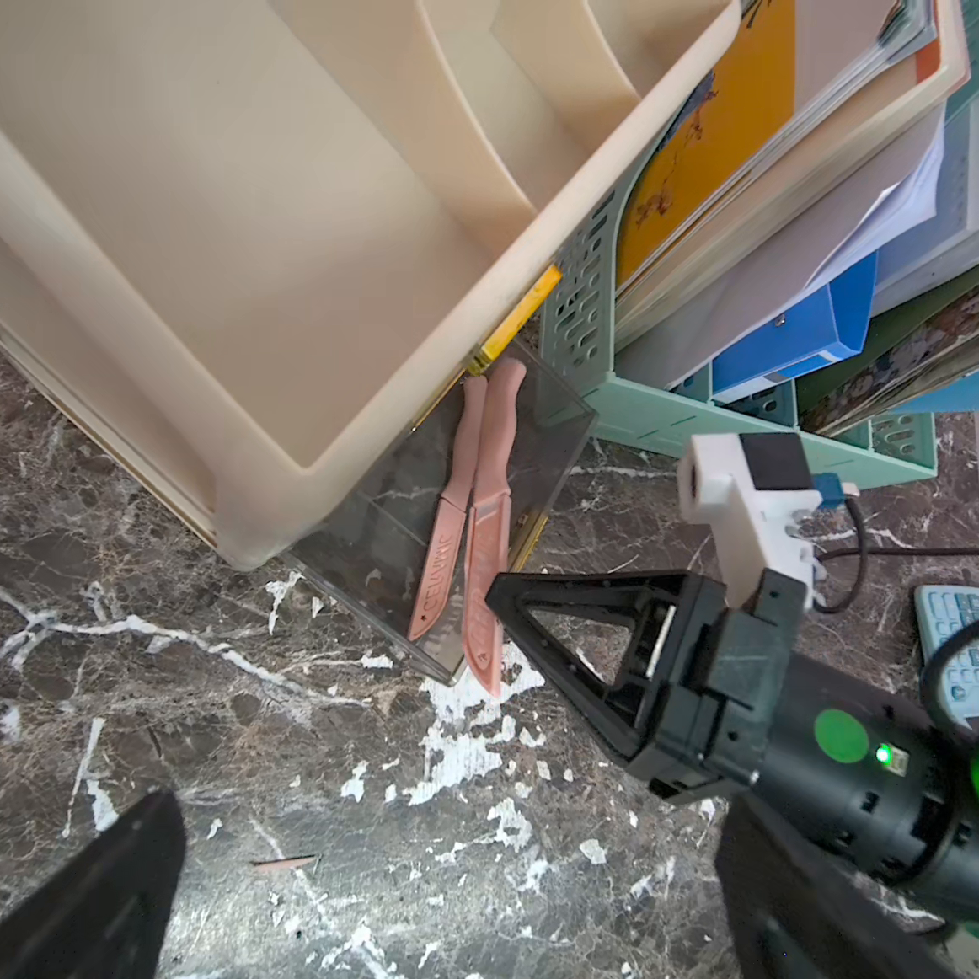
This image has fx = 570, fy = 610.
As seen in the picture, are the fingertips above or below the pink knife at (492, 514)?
below

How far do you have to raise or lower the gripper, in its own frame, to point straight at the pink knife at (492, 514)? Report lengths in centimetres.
down: 4.0 centimetres

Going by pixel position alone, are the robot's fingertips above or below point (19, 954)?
above

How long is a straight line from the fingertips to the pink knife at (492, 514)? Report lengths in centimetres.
18.6 centimetres

